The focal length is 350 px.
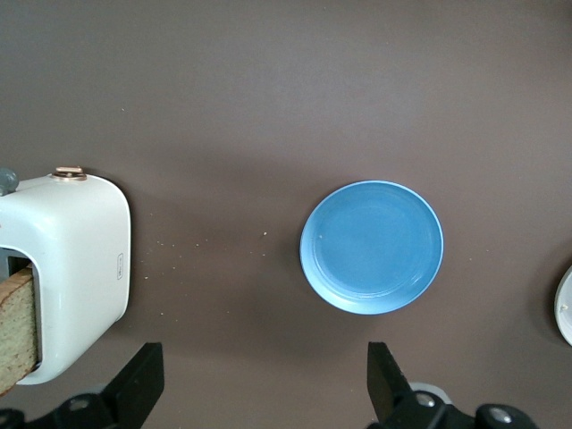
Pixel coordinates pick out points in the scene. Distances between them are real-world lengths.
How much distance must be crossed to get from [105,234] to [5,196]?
0.109 m

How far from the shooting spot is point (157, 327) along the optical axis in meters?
0.556

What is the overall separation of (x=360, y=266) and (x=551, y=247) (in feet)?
0.912

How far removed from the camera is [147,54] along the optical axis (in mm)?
450

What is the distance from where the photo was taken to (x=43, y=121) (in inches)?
18.77

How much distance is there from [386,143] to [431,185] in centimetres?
8.7

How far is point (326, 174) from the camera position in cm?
48.3

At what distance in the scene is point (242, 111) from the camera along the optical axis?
1.524ft

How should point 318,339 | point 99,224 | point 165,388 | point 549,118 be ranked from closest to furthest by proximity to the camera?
point 99,224 → point 549,118 → point 318,339 → point 165,388

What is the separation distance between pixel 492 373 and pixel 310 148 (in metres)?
0.465

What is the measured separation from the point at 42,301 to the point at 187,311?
217 millimetres

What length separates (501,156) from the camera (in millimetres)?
468

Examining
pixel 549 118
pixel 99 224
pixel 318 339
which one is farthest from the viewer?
pixel 318 339

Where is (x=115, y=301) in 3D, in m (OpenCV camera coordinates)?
(-0.246, 0.118, 0.488)

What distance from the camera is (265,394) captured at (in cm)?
58.3

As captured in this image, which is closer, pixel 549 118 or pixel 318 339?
pixel 549 118

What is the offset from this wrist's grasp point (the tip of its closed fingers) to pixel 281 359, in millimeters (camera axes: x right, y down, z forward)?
(-1, 168, 400)

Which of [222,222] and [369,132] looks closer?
[369,132]

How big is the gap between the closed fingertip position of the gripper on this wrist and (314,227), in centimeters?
33.2

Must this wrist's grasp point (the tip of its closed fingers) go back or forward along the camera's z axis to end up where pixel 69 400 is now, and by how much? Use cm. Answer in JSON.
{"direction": "back", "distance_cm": 6.1}

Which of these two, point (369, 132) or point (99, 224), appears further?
point (369, 132)

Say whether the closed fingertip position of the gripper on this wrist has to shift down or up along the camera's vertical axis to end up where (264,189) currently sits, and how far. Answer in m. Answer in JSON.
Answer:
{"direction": "up", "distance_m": 0.104}

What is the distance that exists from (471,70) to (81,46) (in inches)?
19.99

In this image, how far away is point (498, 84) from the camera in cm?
44.4

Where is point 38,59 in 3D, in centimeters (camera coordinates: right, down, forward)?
(-33.2, -21.1, 45.6)

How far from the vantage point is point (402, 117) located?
0.459 metres

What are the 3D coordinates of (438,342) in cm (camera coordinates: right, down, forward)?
(23.7, 19.7, 54.5)
